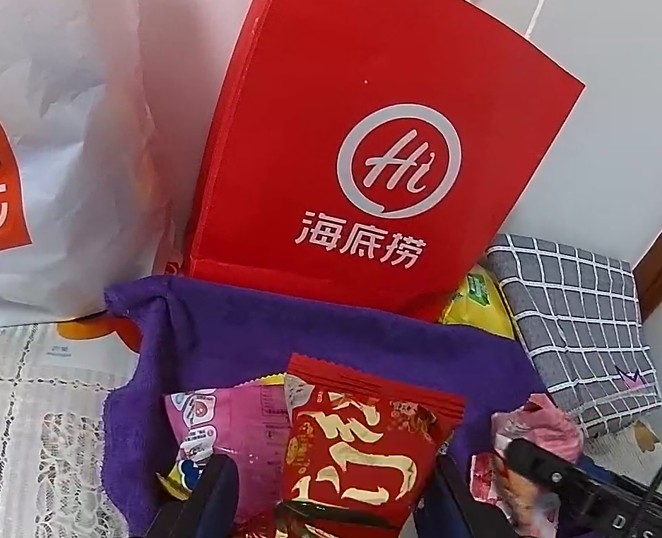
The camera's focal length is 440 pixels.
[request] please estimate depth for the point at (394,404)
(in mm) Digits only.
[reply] 113
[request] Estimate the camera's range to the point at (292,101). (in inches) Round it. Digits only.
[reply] 9
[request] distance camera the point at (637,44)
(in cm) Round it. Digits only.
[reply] 35
